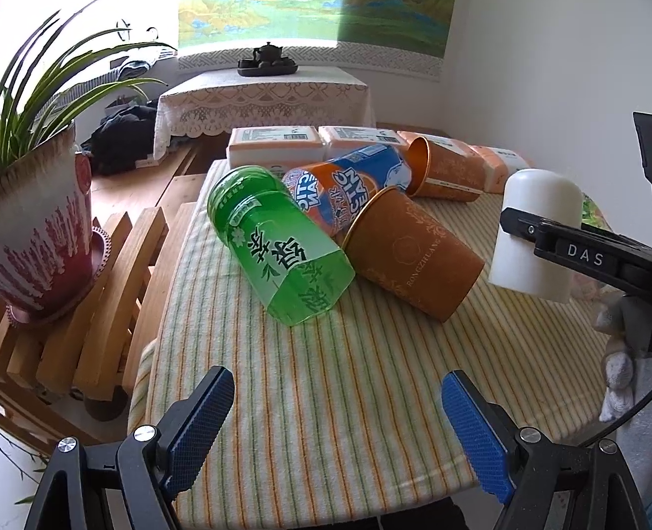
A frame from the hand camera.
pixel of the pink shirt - no pink shirt in this image
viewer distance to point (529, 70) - 905 mm
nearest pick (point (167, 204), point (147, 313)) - point (147, 313)
